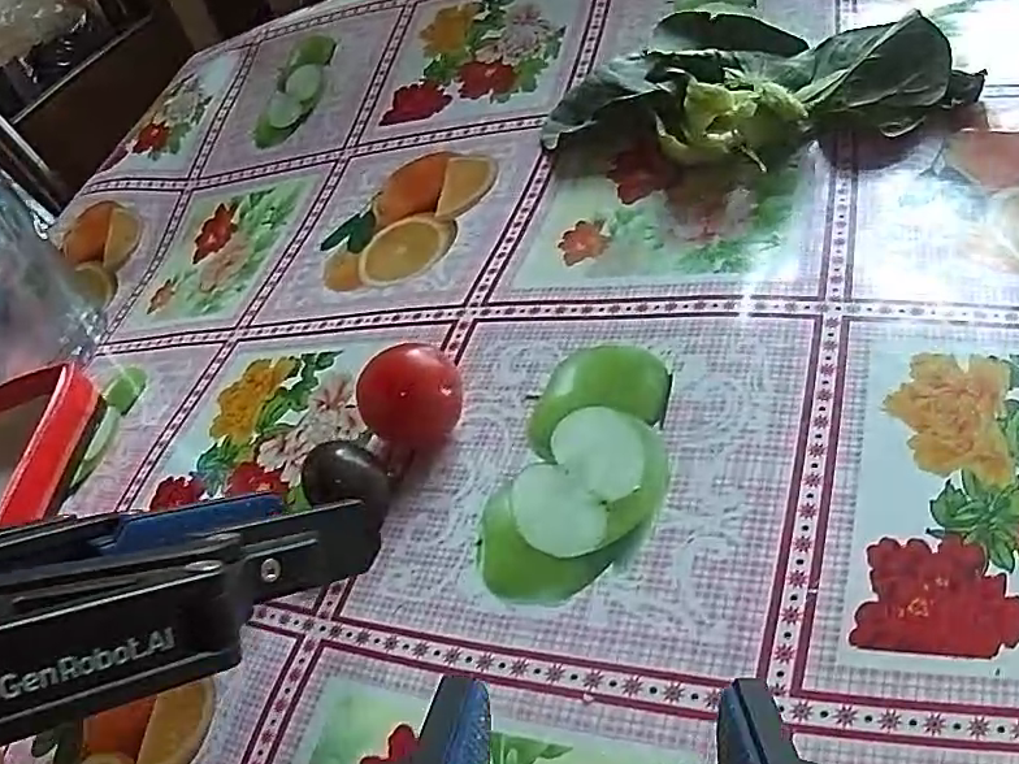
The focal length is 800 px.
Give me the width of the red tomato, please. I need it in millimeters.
31 mm

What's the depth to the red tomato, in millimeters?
221 mm

